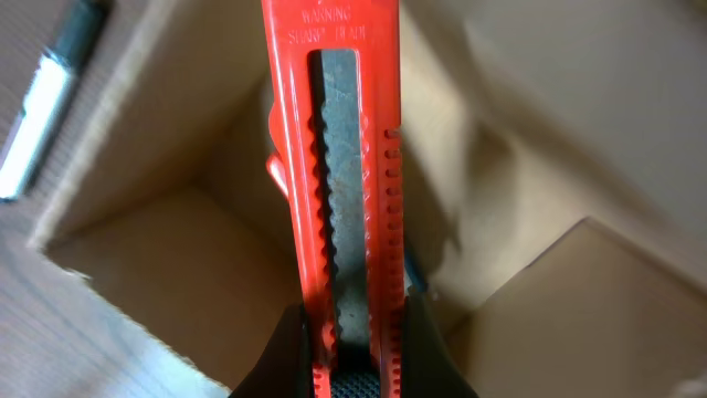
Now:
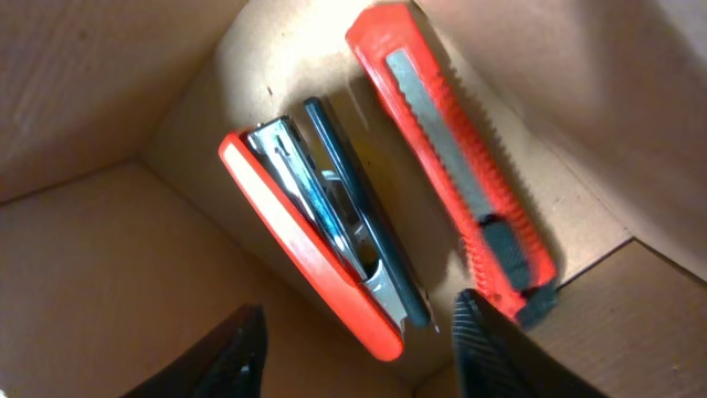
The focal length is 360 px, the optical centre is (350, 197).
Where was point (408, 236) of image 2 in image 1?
hidden
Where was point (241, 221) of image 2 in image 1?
[266, 227]
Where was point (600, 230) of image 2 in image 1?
[547, 238]
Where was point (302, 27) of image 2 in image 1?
hidden
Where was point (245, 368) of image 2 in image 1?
on the gripper
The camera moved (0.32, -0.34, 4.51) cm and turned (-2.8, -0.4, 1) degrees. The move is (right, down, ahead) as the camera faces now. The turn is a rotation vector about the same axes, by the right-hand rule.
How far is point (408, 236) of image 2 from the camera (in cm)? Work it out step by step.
In image 1: hidden, so can't triangulate
Estimated depth ≈ 16.4 cm
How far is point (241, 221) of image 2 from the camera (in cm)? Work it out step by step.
In image 1: (266, 227)
Lens distortion: small
Corrected for the turn = (266, 227) rotated by (2.8, 0.4, -1) degrees = (269, 211)
Parallax in x = 269 - 241 = 28 px
Pixels from centre = 269 - 350 = -81 px
Depth = (focal length × move right - pixels from centre × move ahead) / parallax = (360 × 0.32 - (-81) × 4.51) / 28 = (115.2 - (-365.31)) / 28 = 480.51 / 28 = 17.2 cm
